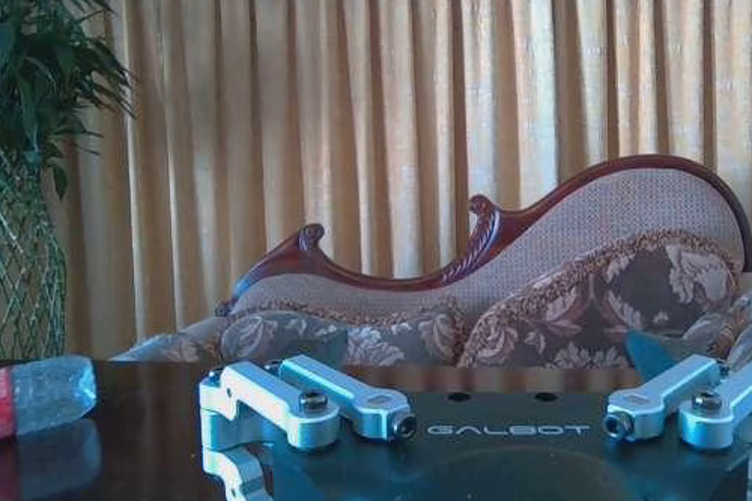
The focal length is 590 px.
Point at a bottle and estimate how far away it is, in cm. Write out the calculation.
Location: (47, 393)
Edges: (31, 363), (44, 428)
Span in the image = sqrt((44 - 31)^2 + (428 - 363)^2) = 66 px
Real span: about 6.0 cm
Distance = focal length * real span / span in the image = 590 * 6.0 / 66 = 53.6 cm
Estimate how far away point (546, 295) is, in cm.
158.1
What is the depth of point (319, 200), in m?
2.489
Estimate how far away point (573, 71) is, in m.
2.342
